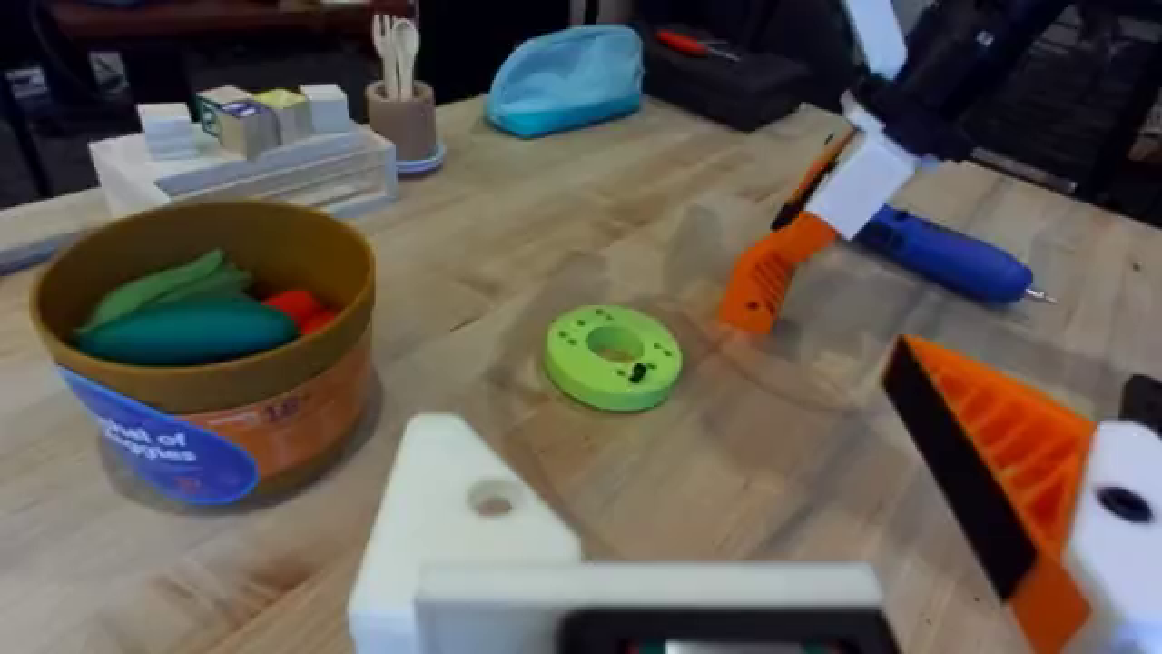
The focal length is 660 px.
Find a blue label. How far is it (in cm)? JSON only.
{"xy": [195, 465], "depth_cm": 28.5}
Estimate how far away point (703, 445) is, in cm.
39.2
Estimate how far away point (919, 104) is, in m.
0.37
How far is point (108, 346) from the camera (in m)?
0.27
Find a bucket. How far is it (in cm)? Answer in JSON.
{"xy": [227, 429], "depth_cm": 27.3}
